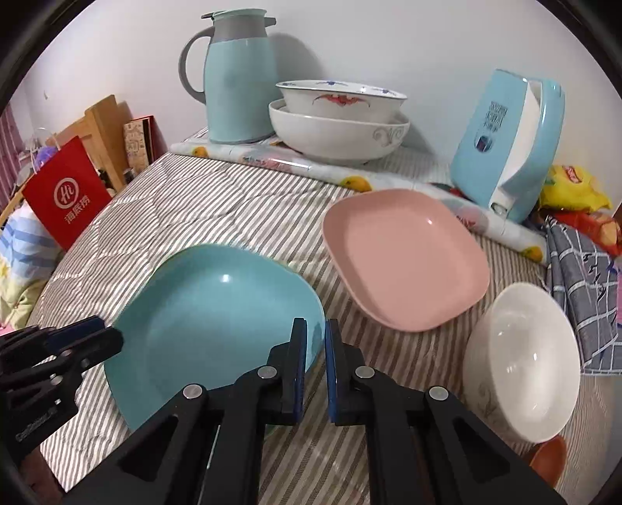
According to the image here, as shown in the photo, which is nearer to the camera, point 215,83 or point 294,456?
point 294,456

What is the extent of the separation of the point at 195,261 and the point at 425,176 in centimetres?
32.0

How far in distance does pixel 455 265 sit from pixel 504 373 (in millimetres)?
118

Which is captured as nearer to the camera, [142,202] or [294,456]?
[294,456]

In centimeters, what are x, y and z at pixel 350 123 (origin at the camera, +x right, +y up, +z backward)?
(3.5, 14.7, -21.7)

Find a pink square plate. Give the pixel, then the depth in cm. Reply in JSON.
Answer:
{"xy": [404, 256], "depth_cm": 22.2}

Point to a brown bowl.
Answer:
(548,458)

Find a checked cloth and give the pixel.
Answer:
(579, 280)

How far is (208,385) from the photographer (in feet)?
0.446

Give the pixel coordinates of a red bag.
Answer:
(66, 198)

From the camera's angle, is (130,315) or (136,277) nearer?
(130,315)

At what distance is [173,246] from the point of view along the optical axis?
224mm

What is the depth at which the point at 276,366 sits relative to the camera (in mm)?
83

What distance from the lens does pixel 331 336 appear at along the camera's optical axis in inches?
4.08

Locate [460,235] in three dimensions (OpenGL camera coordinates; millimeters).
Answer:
(145, 29, -207)

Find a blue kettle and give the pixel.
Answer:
(509, 140)

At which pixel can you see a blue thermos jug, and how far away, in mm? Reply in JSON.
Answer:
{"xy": [237, 78], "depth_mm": 263}

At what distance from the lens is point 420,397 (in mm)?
67

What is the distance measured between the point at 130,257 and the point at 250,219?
0.498 feet

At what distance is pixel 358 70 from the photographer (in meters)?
0.303

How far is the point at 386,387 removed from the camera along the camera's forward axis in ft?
0.225

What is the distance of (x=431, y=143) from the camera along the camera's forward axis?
0.358 meters

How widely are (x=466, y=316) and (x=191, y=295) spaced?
23.6 centimetres
